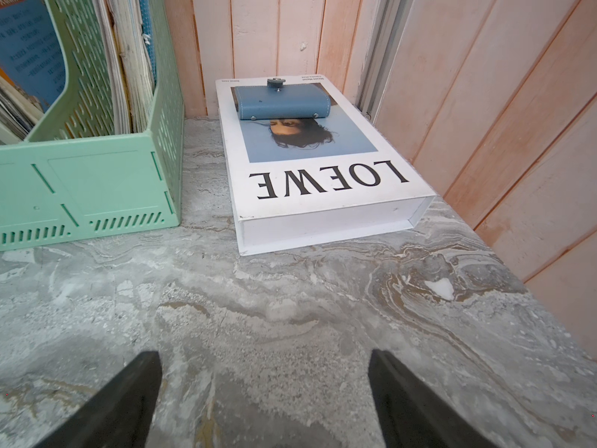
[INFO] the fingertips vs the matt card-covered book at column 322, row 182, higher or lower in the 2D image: lower
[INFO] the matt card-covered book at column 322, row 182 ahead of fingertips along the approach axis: 15.1 cm
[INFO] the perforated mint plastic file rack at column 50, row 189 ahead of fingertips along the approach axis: 11.6 cm
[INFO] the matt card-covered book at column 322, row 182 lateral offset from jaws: right 4.7 cm
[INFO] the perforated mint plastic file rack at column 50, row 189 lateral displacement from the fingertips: left 16.5 cm
